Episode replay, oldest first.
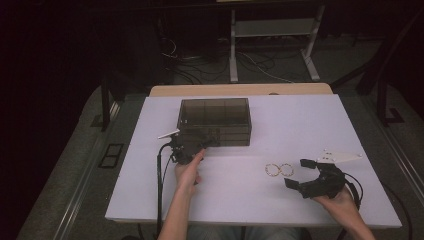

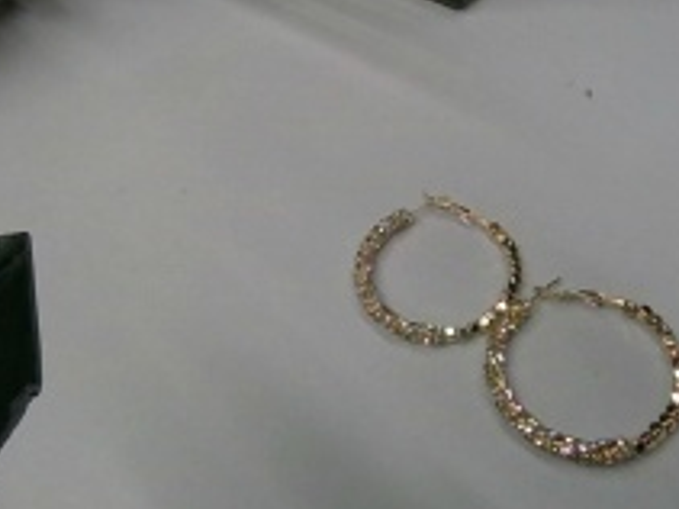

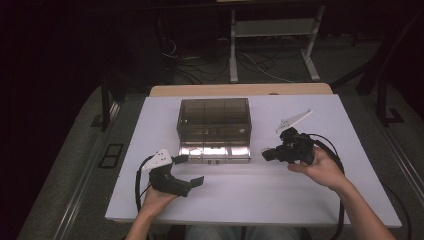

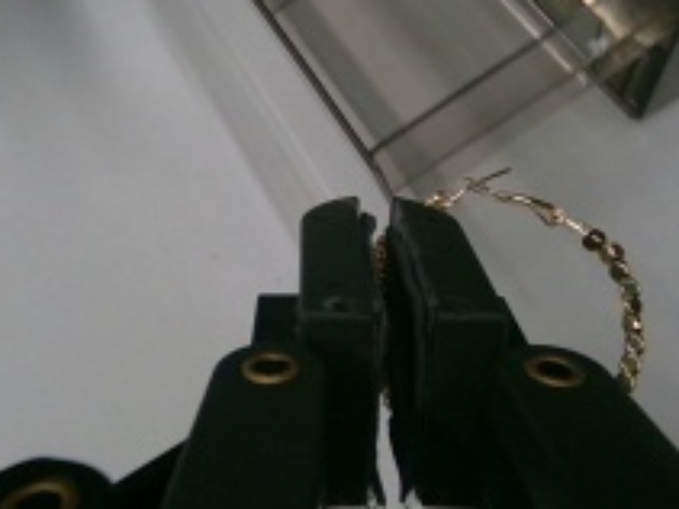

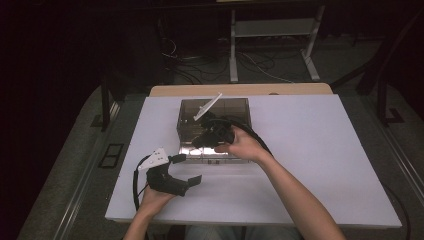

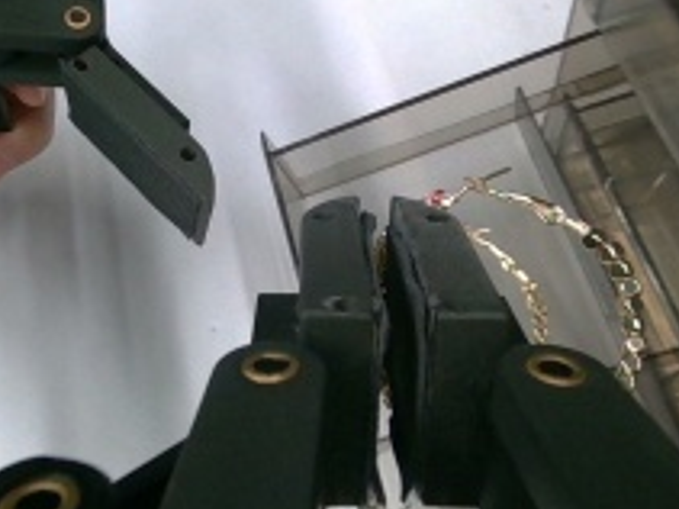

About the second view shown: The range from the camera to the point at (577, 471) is 15 cm.
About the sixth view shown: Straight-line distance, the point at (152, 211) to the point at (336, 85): 8 cm.
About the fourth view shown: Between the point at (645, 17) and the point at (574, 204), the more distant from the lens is the point at (574, 204).
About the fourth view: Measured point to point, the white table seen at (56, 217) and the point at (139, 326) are 5 cm apart.
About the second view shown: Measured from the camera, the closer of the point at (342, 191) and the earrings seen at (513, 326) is the earrings seen at (513, 326).
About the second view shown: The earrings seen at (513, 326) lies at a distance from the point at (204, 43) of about 17 cm.
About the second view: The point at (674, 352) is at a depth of 16 cm.
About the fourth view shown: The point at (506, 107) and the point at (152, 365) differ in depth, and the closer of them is the point at (506, 107).
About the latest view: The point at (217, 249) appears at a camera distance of 24 cm.
